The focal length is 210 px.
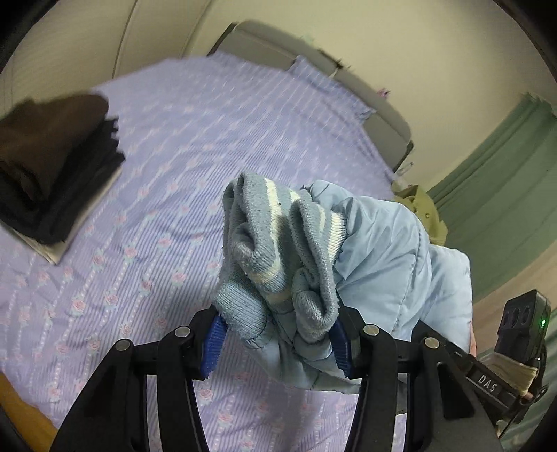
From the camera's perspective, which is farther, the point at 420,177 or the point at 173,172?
the point at 420,177

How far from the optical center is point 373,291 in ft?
0.399

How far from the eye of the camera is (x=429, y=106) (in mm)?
1365

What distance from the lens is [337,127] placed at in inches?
45.80

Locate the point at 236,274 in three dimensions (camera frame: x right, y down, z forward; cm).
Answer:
(-2.0, 2.0, 10.5)

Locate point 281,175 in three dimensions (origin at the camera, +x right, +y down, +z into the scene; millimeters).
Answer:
(18, -181, 618)

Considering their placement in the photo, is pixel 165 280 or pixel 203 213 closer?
pixel 165 280

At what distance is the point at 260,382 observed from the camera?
310 mm

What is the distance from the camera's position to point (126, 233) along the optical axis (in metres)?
0.321

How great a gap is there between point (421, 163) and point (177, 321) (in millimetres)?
2481

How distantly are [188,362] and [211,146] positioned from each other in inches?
22.74

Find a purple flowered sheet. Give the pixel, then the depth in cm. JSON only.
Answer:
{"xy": [195, 146], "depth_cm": 50.8}

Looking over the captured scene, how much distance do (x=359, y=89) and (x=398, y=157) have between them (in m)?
0.687

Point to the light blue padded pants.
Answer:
(390, 257)

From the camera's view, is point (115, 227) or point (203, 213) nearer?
point (115, 227)

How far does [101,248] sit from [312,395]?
0.494 m

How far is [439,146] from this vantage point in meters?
1.593

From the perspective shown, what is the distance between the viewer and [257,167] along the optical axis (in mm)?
582

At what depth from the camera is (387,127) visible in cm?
145.4

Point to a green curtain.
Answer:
[498, 195]
